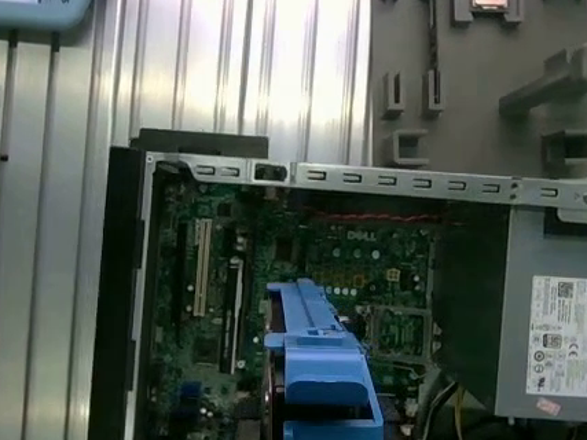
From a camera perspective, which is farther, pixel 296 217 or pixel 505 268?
pixel 296 217

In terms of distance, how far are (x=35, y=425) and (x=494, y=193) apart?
17.74 inches

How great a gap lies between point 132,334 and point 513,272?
248mm

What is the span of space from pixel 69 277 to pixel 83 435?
148mm

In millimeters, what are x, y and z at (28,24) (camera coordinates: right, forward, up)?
(-237, 473, 175)

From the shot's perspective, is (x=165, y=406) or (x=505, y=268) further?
(x=165, y=406)

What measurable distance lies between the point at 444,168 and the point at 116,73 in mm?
321

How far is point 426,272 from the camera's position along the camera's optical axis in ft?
1.64

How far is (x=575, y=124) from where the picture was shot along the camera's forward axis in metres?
0.52

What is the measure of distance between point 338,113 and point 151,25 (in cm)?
19.5

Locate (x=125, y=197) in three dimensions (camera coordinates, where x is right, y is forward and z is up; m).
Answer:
(-0.104, 0.333, 0.014)

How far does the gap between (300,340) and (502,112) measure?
17.27 inches

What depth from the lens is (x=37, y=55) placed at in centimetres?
50.4

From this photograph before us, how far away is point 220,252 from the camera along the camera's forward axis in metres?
0.49

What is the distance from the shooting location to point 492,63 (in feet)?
1.68

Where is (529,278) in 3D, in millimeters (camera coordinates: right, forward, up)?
(155, 361, -38)

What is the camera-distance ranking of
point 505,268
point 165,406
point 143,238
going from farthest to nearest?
point 165,406, point 505,268, point 143,238

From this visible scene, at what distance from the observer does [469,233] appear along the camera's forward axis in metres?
0.43

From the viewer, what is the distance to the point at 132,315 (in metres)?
0.34

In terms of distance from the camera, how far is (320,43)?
0.52 metres

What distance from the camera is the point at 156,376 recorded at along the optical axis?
1.592ft

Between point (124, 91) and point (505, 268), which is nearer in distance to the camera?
point (505, 268)

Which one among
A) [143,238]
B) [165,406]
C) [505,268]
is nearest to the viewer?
[143,238]
